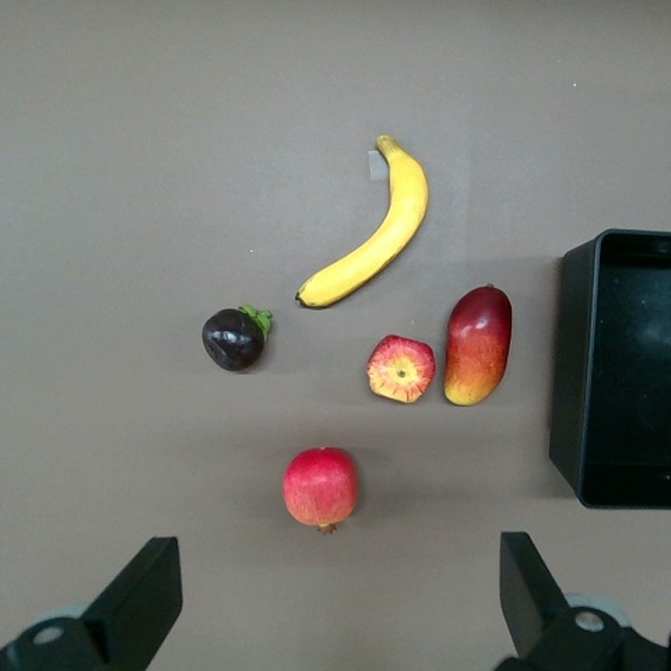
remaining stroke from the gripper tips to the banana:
38 cm
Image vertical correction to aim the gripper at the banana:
up
